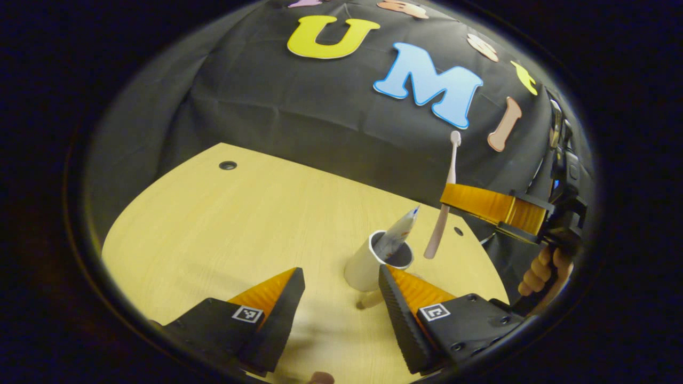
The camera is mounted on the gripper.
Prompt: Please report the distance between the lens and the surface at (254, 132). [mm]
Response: Somewhere near 539 mm.

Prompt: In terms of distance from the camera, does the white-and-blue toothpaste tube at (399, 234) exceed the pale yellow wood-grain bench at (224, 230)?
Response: no

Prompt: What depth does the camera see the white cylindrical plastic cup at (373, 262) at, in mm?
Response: I'd say 226 mm.

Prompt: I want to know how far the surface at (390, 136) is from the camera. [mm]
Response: Looks like 531 mm.

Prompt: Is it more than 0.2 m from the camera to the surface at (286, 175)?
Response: yes

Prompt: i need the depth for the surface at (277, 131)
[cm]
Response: Close to 53.8 cm.

